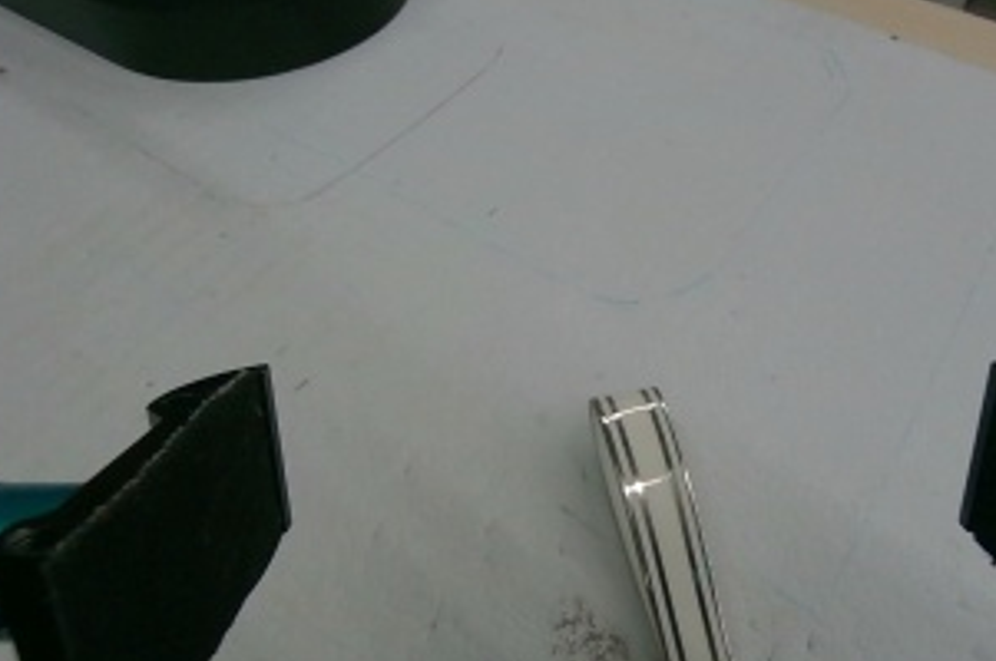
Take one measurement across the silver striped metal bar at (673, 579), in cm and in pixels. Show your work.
Physical size: about 1.8 cm
Edge pixels: (635, 591), (708, 570)
Apparent size = sqrt((708 - 635)^2 + (591 - 570)^2) = 76 px
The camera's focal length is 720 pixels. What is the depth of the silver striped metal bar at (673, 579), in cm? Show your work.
Distance = focal length * physical size / apparent size = 720 * 1.8 / 76 = 17.1 cm
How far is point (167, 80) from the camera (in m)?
0.293
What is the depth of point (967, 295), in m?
0.225
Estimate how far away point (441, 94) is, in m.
0.286
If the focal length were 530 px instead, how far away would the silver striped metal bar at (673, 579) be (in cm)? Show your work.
Distance = focal length * physical size / apparent size = 530 * 1.8 / 76 = 12.6 cm
